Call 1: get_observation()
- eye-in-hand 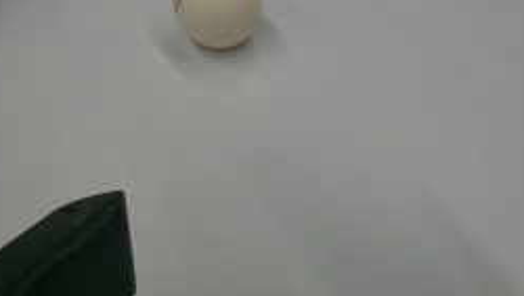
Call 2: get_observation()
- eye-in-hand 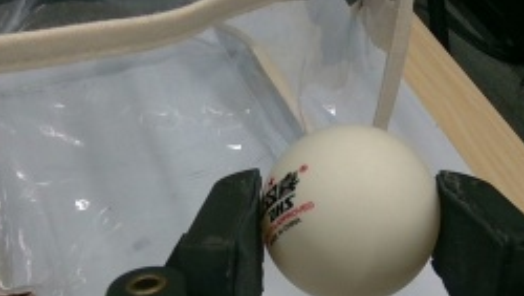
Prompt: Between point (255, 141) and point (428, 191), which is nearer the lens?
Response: point (428, 191)

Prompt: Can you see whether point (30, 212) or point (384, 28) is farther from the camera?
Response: point (30, 212)

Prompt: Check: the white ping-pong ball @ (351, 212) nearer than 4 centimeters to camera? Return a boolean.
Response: false

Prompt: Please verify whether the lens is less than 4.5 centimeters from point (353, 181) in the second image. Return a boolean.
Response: false

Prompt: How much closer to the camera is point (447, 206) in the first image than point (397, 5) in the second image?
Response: 5.4 centimeters

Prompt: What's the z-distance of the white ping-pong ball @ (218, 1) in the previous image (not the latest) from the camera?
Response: approximately 20.2 centimeters

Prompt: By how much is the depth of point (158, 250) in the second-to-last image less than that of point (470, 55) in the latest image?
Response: 131.6 centimeters

